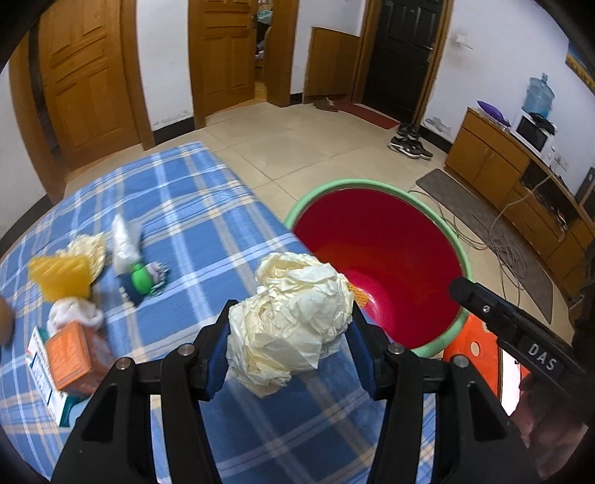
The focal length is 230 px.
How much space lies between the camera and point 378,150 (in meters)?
1.53

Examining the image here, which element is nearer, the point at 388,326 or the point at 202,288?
the point at 202,288

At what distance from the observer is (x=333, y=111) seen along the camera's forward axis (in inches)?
78.55

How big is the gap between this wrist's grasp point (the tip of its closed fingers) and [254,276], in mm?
73

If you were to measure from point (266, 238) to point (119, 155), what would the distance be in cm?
191.5

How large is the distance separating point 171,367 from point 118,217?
19.6cm

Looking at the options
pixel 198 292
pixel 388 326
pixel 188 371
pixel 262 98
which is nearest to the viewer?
pixel 188 371

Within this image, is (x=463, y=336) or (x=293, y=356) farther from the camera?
(x=463, y=336)

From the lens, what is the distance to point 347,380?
5.68 inches

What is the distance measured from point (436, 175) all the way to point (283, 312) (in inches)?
71.19

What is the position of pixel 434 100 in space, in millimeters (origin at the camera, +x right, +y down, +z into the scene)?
(1381, -1436, 1595)

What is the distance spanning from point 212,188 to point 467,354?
17.44 inches

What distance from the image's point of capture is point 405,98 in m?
1.90

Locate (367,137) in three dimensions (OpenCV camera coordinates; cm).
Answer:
(60.3, -89.4, 166.7)

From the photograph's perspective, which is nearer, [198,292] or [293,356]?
[293,356]

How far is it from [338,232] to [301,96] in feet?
7.44

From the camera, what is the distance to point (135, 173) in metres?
0.27

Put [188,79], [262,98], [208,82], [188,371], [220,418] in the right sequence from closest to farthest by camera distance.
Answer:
[188,371] → [220,418] → [188,79] → [208,82] → [262,98]

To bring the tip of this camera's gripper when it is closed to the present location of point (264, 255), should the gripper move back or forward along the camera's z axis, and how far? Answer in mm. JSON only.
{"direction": "forward", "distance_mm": 78}

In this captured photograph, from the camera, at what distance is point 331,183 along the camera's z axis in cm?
29.6

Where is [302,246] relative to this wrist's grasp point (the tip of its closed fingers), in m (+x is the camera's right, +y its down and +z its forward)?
(0.008, -0.034, 0.088)

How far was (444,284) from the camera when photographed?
26.8 centimetres

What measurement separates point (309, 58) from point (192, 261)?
236.6 centimetres

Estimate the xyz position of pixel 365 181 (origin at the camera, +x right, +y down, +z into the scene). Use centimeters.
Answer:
(10.0, -9.1, 30.3)

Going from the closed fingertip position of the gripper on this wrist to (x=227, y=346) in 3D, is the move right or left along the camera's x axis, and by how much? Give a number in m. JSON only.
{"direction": "left", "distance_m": 0.028}

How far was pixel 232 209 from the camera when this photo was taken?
0.24m

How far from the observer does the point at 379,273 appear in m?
0.43
